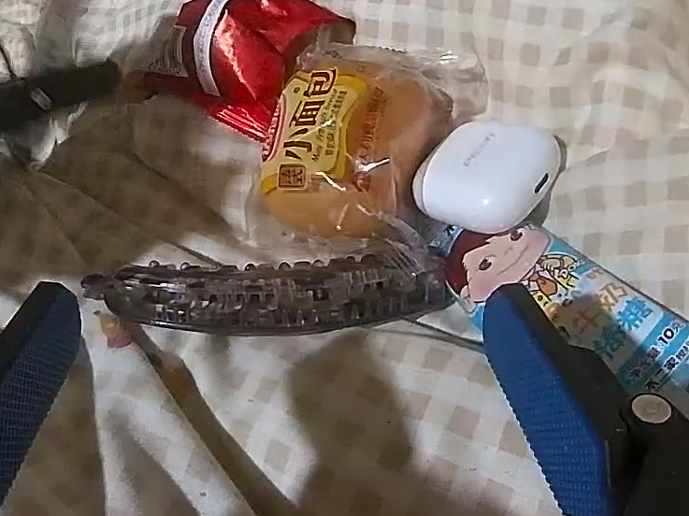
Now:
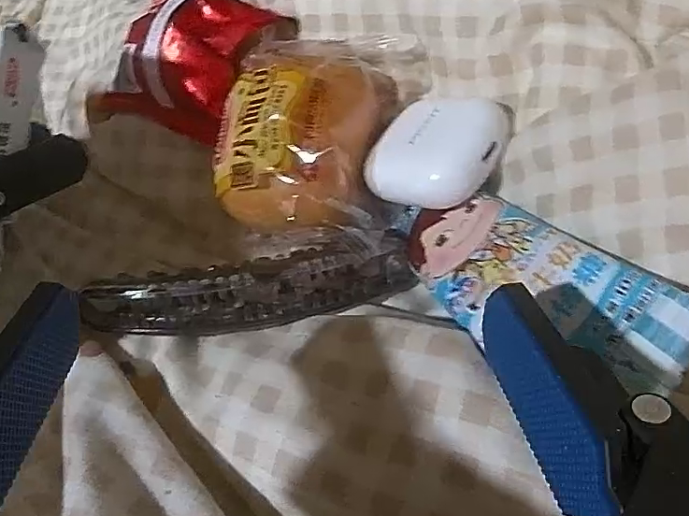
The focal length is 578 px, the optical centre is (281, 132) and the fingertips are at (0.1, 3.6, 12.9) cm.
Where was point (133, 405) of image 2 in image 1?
[165, 402]
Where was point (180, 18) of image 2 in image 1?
[237, 6]
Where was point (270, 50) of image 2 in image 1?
[329, 52]
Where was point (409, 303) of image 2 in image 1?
[444, 323]
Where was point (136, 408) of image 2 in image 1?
[168, 406]
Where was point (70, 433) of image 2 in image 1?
[104, 429]
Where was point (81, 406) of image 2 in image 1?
[113, 401]
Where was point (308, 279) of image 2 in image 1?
[348, 290]
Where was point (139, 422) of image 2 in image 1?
[172, 420]
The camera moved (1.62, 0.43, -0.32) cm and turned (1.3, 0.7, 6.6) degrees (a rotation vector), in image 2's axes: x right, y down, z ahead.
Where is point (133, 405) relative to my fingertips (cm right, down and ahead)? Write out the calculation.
In image 1: (165, 402)
Lens distortion: too large to triangulate
Estimated depth ≈ 14.6 cm
Right of the camera ≈ -4.2 cm
Down from the camera ≈ 7.7 cm
From the fingertips = (right, down, depth) - fingertips = (-4.2, 7.7, 14.6) - (0.1, 3.6, 12.9) = (-4.3, 4.1, 1.7) cm
Between the fingers? no
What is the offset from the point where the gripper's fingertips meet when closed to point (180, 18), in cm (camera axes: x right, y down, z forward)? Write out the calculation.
In image 1: (237, 6)
Lens distortion: small
Corrected for the turn = (237, 6) rotated by (-1.3, -0.7, -6.6) degrees = (217, 26)
Parallax in x = 217 - 180 = 37 px
Pixels from centre = 217 - 281 = -64 px
Depth = (focal length · move right - pixels from centre · move ahead) / parallax = (578 · 1.62 - (-64) · (-0.32)) / 37 = (936.36 - 20.48) / 37 = 915.88 / 37 = 24.8 cm
Right of the camera = (x - centre x) · depth / focal length = (180 - 281) · 24.8 / 578 = -4.3 cm
Down from the camera = (y - centre y) · depth / focal length = (18 - 132) · 24.8 / 578 = -4.9 cm
From the fingertips = (right, down, depth) - fingertips = (-4.3, -4.9, 24.8) - (0.1, 3.6, 12.9) = (-4.4, -8.5, 11.9) cm
Between the fingers? no
